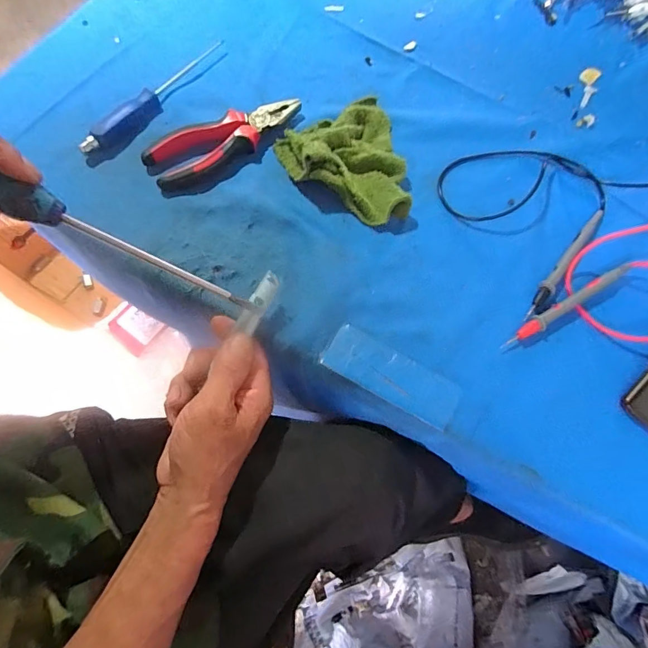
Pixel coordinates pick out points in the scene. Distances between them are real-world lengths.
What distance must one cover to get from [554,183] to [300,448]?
13.96 inches

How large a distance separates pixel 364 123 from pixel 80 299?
2.892ft

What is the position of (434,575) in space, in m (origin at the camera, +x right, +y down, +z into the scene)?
(0.221, 0.505, 0.839)

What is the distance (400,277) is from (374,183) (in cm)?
10.0

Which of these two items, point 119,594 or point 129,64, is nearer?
point 119,594

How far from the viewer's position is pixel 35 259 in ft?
3.306

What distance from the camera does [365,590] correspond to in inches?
32.11

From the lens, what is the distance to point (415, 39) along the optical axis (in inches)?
18.87

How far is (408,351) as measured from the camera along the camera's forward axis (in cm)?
35.1

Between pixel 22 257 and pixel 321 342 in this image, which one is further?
pixel 22 257

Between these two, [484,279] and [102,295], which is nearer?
[484,279]

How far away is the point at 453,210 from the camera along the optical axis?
0.406m

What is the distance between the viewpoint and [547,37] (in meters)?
0.497

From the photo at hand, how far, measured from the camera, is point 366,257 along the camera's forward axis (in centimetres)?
38.1

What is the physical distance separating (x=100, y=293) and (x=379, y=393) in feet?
2.985

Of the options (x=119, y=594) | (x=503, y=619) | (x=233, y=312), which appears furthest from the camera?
(x=503, y=619)

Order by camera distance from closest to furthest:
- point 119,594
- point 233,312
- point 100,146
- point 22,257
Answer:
point 119,594 < point 233,312 < point 100,146 < point 22,257

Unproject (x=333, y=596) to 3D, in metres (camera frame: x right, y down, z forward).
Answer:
(0.019, 0.527, 0.805)

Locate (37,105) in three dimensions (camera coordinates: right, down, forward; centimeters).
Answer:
(-28.9, -22.1, 42.1)

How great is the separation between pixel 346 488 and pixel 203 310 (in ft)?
0.628

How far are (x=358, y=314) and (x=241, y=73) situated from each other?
0.302 metres

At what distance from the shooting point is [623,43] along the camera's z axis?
0.493 meters

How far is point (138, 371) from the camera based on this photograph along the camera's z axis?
96.8 cm
